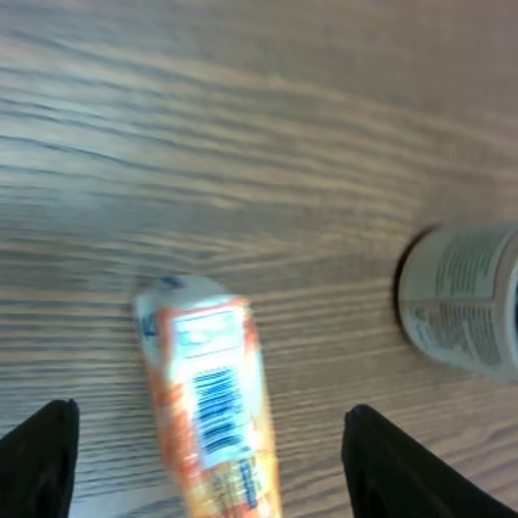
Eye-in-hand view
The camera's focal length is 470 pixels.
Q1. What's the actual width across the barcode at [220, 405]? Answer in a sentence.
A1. Measured across, the barcode at [220, 405] comes to 14 mm.

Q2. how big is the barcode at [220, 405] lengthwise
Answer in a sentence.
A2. At full length, the barcode at [220, 405] measures close to 26 mm.

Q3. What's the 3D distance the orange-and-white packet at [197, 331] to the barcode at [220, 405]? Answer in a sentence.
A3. The distance separating the orange-and-white packet at [197, 331] and the barcode at [220, 405] is roughly 22 mm.

